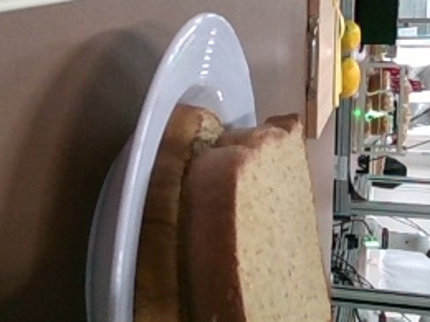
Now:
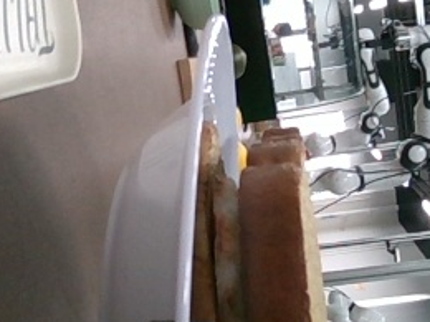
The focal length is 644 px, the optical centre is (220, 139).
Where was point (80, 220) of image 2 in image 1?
hidden
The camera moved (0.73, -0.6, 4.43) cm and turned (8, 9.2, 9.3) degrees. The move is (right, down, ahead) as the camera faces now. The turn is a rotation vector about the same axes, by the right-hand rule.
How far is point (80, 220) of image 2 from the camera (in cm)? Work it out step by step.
Same point in image 1: hidden, so can't triangulate
Estimated depth: about 35.5 cm
